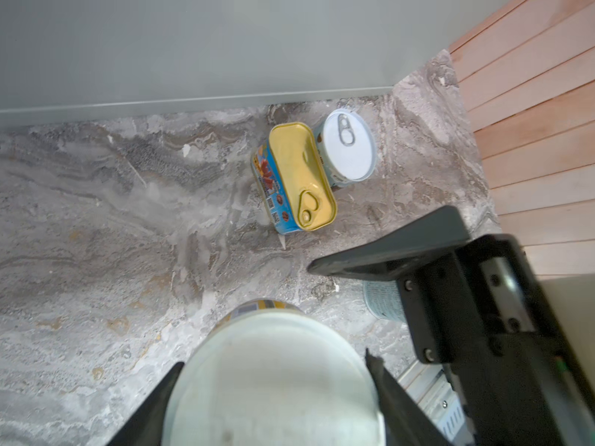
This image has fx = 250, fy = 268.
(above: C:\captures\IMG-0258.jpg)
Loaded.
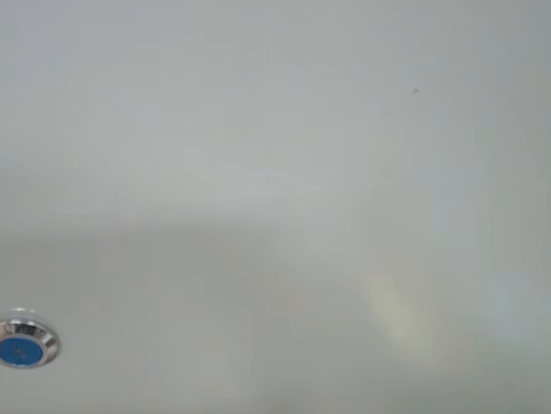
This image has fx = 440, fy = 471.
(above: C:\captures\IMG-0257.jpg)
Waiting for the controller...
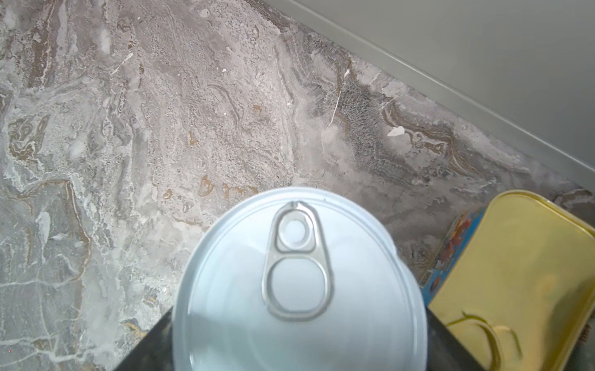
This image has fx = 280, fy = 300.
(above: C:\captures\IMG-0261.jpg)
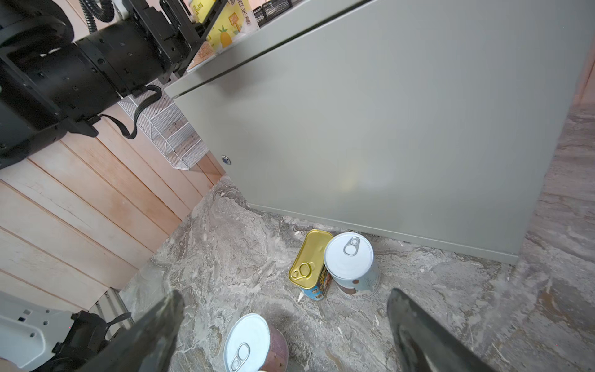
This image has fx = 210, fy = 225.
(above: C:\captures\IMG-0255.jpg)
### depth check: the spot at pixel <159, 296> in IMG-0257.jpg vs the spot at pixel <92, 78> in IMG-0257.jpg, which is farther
spot at pixel <159, 296> in IMG-0257.jpg

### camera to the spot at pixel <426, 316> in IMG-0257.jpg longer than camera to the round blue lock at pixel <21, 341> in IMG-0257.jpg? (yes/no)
Yes

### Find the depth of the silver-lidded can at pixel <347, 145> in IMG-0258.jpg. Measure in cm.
27.5

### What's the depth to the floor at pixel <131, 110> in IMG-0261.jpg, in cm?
25.3

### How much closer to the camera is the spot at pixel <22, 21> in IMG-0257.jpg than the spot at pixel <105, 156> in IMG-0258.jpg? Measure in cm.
11.4

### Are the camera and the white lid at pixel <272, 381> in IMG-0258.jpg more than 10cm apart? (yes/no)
No

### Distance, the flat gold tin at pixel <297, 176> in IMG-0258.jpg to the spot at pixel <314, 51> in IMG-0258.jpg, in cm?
10.7

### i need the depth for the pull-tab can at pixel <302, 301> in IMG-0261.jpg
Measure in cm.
8.5

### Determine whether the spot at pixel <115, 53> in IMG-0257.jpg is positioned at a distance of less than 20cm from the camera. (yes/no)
Yes

